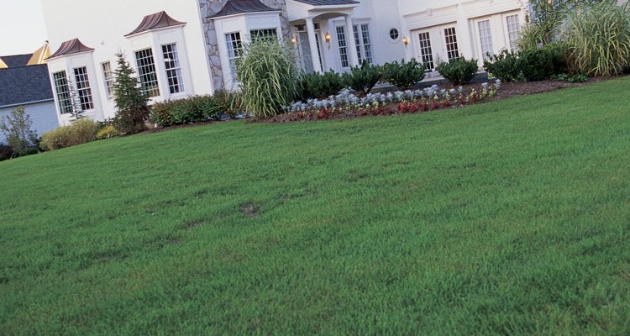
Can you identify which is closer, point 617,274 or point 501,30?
point 617,274

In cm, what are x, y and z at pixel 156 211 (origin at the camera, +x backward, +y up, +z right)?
(-730, -48, -176)

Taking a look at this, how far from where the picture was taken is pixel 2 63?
161ft

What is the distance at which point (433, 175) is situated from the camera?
700 centimetres

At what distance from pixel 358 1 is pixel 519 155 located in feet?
67.0

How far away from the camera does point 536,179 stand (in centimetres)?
616

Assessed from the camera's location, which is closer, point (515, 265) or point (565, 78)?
point (515, 265)

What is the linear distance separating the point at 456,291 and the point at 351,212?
2.19 metres

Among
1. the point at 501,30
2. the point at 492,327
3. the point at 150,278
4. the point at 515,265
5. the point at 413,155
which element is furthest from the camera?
the point at 501,30

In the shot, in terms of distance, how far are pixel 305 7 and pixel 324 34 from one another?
227 cm

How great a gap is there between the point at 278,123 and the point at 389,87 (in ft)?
19.2

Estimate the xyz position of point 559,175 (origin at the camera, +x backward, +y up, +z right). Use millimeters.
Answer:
(-6172, -67, 2296)

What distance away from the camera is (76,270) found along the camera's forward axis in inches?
209

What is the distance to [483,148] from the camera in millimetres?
8203

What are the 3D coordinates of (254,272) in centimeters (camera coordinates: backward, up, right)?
(-458, -73, -43)

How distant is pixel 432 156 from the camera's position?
27.0 feet

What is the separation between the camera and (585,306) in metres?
3.37

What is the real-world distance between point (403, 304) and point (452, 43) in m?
24.2

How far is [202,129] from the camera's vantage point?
672 inches

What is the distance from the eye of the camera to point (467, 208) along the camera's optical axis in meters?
5.47

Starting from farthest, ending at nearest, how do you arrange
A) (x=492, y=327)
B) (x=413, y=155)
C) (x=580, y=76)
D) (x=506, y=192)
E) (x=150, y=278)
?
(x=580, y=76)
(x=413, y=155)
(x=506, y=192)
(x=150, y=278)
(x=492, y=327)

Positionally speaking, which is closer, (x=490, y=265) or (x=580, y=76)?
(x=490, y=265)

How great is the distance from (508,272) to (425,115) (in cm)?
931
